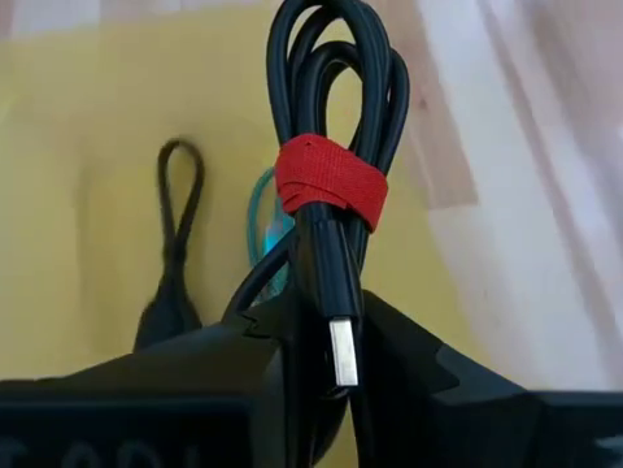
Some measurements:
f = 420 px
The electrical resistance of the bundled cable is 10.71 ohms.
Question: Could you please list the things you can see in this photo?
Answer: I can see a bundled black cable with a metal USB-type plug and a red strap, black gripper jaws, a dark looped cord, a teal looped item, a yellow sheet and a wooden surface.

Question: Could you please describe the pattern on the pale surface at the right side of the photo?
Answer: It has a wood-like pattern of lighter and darker planks.

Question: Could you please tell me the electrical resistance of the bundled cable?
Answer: The electrical resistance of the bundled cable is 10.71 ohms.

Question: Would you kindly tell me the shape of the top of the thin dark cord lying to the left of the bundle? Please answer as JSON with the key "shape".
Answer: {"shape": "loop"}

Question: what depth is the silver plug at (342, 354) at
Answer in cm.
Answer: 8.2 centimeters

